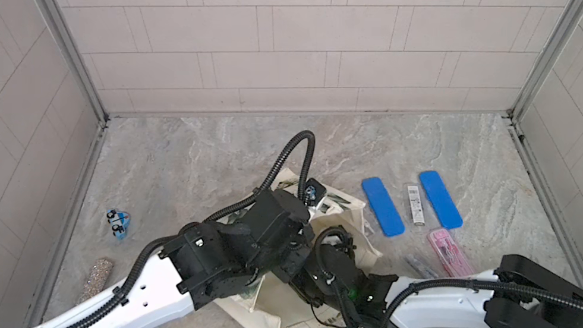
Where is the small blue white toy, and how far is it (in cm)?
(120, 221), 97.0 cm
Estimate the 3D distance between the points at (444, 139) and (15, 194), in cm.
99.2
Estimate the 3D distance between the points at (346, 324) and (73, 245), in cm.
63.3
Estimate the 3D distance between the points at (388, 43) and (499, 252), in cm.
54.9
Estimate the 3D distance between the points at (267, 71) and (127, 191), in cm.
46.1
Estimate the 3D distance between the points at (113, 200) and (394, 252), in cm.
65.4
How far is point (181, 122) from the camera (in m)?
1.193
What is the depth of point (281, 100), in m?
1.214
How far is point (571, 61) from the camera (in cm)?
102.7
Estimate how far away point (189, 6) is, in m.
1.002
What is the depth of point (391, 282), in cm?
64.3
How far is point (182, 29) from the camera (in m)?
1.053
